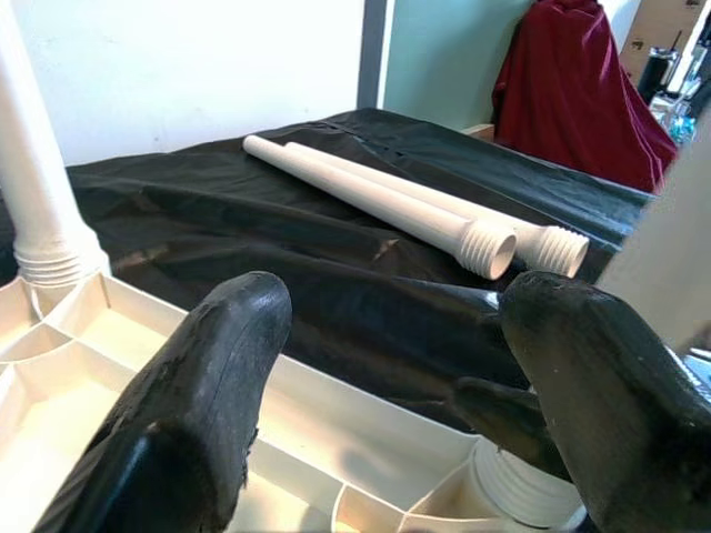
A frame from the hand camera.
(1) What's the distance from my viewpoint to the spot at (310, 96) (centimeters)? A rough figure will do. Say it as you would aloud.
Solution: eighty-four centimetres
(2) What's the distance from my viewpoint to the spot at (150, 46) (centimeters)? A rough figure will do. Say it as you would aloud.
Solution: fifty-nine centimetres
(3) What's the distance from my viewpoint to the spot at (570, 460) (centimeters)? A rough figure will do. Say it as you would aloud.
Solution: eight centimetres
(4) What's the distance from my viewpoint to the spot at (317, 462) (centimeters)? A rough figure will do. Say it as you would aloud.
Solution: twenty-four centimetres
